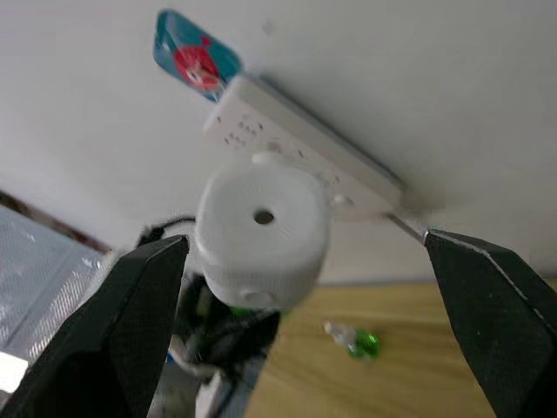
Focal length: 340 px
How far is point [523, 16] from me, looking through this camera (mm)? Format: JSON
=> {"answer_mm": 170}
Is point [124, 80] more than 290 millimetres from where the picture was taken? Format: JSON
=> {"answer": true}
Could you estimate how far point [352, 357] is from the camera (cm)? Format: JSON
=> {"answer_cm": 47.7}
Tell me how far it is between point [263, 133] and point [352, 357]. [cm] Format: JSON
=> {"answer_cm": 35.0}
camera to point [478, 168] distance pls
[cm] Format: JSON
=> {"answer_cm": 26.7}
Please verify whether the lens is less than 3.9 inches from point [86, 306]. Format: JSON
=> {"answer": true}
